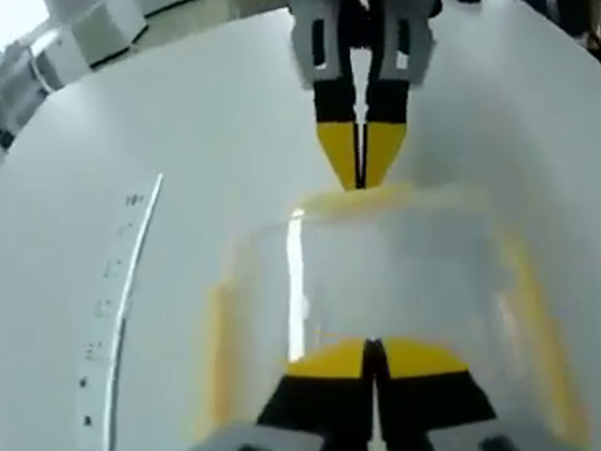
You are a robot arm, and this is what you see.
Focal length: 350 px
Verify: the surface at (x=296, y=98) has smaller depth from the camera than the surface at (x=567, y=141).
No.
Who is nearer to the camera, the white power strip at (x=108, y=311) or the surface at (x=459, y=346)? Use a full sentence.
Between the white power strip at (x=108, y=311) and the surface at (x=459, y=346), the one closer to the camera is the surface at (x=459, y=346).
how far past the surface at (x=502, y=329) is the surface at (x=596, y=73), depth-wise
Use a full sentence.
Along the depth axis, the surface at (x=596, y=73) lies beyond the surface at (x=502, y=329) by 103 mm.
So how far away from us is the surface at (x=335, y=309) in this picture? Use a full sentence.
The surface at (x=335, y=309) has a depth from the camera of 231 mm.
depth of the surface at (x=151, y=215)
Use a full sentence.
The camera sees the surface at (x=151, y=215) at a depth of 336 mm.
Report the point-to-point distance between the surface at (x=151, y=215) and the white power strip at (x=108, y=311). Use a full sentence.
The Euclidean distance from the surface at (x=151, y=215) to the white power strip at (x=108, y=311) measures 108 mm.
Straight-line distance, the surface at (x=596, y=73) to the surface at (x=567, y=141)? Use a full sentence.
The vector from the surface at (x=596, y=73) to the surface at (x=567, y=141) has a length of 172 mm.
